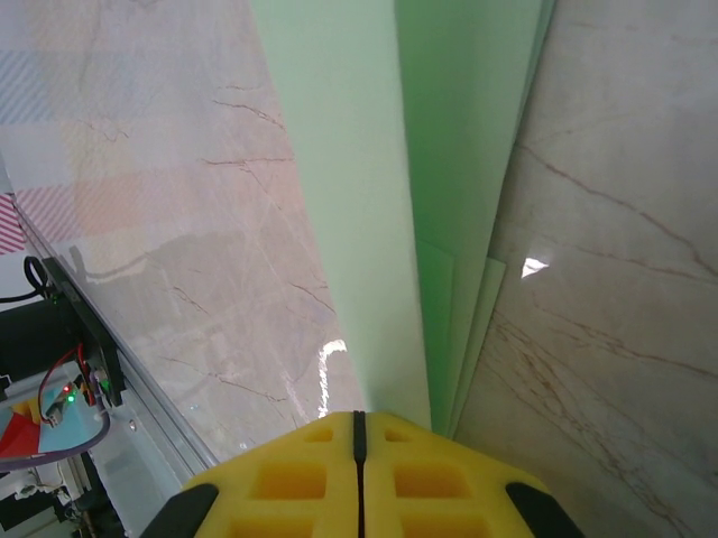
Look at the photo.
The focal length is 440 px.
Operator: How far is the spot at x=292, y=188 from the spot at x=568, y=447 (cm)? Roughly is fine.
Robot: 8 centimeters.
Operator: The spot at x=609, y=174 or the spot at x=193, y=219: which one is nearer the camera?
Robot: The spot at x=609, y=174.
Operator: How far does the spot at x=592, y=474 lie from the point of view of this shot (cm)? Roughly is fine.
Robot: 7 centimeters.
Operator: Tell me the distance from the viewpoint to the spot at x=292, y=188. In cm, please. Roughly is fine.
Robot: 11 centimeters.
